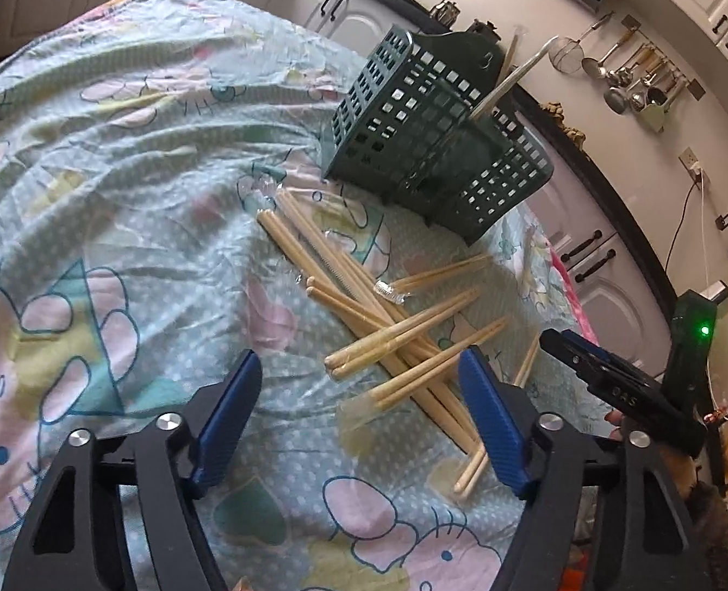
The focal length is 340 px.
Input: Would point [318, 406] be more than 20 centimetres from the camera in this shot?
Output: No.
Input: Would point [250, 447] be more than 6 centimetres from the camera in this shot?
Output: Yes.
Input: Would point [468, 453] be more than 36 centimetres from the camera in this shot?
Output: No.
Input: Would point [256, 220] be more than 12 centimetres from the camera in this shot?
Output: Yes.
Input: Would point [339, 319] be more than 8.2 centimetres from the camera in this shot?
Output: Yes.
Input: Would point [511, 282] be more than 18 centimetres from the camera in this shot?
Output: Yes.
